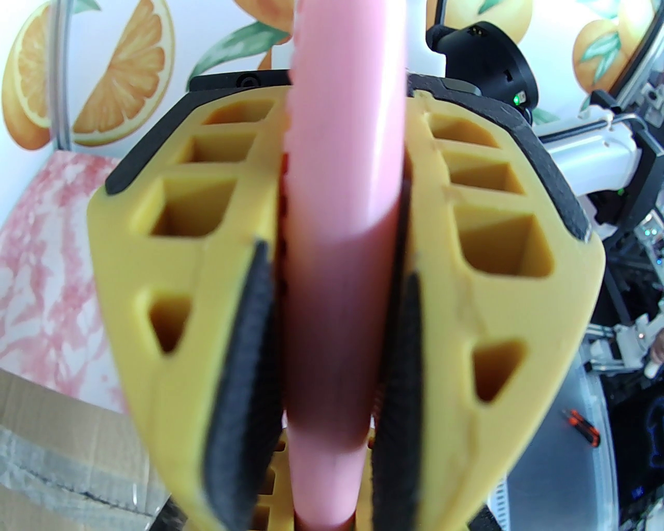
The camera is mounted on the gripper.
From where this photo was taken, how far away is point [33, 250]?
14.6 inches
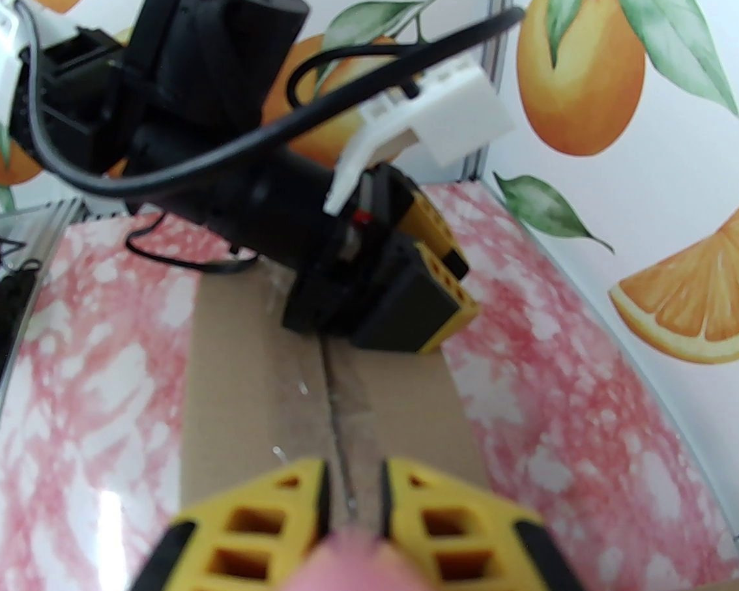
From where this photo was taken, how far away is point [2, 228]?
21.5 inches
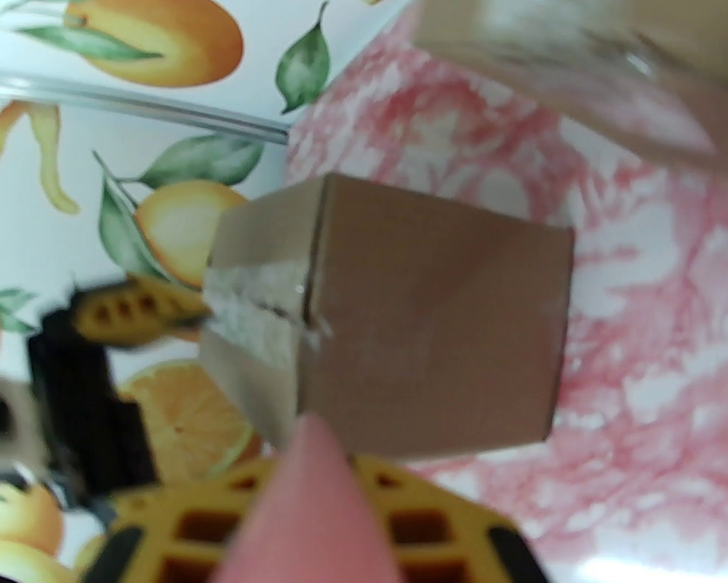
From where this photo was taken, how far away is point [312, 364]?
7.8 inches
